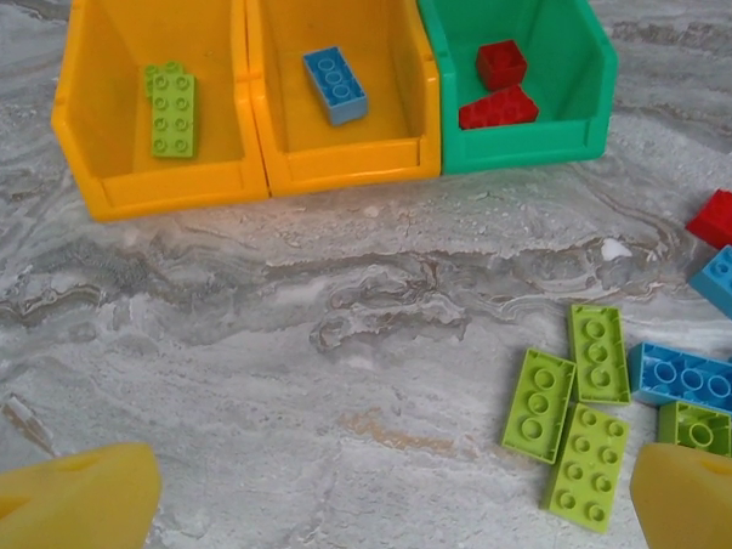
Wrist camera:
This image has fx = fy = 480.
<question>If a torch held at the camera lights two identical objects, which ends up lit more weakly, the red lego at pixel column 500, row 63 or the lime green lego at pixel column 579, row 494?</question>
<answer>the red lego</answer>
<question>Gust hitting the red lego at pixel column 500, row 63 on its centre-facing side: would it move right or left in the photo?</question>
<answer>right</answer>
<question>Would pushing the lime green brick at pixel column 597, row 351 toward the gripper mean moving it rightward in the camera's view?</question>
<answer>no</answer>
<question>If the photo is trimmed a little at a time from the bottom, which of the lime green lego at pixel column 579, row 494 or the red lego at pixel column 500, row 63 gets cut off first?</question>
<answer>the lime green lego</answer>
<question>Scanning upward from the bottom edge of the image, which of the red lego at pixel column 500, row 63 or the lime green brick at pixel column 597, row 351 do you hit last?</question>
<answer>the red lego</answer>
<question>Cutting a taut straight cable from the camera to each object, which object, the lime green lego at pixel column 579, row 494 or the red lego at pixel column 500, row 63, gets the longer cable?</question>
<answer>the red lego</answer>
